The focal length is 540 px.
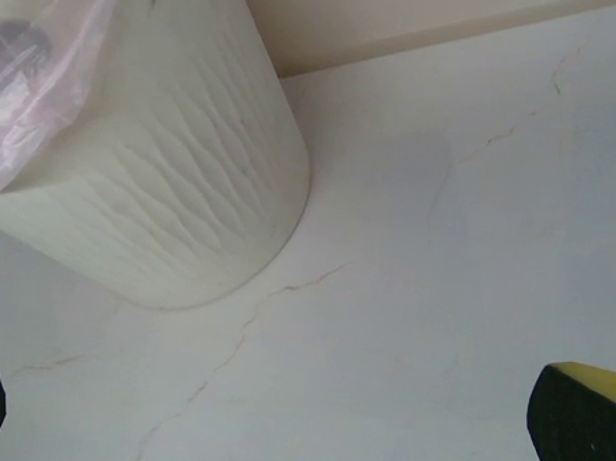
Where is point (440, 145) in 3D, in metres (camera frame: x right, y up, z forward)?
(0.102, 0.067, 0.428)

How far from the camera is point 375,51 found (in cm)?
50.3

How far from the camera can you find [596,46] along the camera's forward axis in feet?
1.401

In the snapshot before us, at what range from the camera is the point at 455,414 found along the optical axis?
1.087 ft

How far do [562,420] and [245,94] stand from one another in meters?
0.260

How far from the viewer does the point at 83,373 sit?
43.2 cm

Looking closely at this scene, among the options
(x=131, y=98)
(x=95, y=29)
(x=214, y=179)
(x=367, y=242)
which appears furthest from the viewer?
(x=367, y=242)

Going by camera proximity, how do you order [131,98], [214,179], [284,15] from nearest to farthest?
[131,98] < [214,179] < [284,15]

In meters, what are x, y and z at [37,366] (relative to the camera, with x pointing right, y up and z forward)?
(-0.231, -0.117, 0.451)

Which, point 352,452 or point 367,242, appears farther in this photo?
point 367,242

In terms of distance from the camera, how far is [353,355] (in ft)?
1.209

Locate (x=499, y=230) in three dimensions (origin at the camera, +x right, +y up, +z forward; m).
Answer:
(0.129, 0.001, 0.379)

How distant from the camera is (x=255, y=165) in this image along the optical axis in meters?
0.345

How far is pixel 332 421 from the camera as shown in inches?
13.83

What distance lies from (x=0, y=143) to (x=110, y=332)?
26.2 centimetres

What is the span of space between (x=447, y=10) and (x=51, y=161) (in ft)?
1.169

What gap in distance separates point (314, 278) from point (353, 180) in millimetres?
88

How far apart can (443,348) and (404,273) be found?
0.058 meters

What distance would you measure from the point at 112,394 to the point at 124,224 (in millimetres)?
169

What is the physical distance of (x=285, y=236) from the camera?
16.53 inches

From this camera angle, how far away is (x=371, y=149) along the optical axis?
0.449 m

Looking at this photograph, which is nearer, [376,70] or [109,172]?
[109,172]

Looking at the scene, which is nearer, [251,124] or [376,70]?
[251,124]
